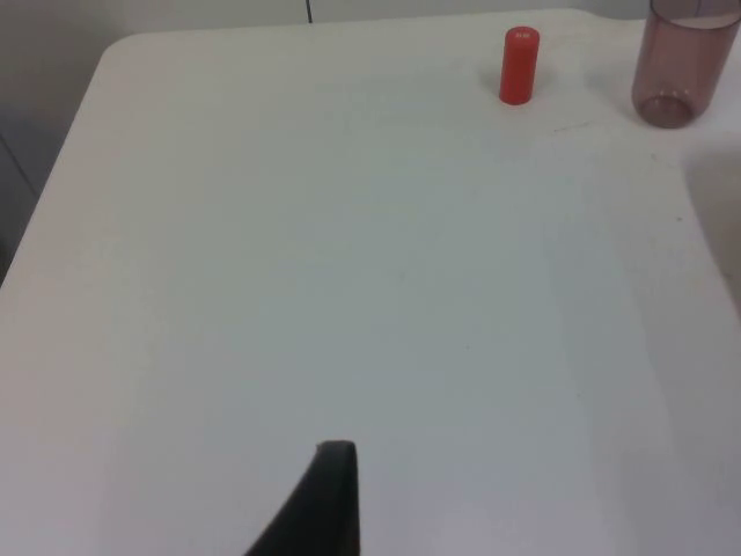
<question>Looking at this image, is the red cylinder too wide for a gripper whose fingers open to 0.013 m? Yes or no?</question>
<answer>Yes</answer>
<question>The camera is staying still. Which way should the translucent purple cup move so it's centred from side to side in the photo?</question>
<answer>Left</answer>
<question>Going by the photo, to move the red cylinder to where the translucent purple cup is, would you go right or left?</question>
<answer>Right</answer>
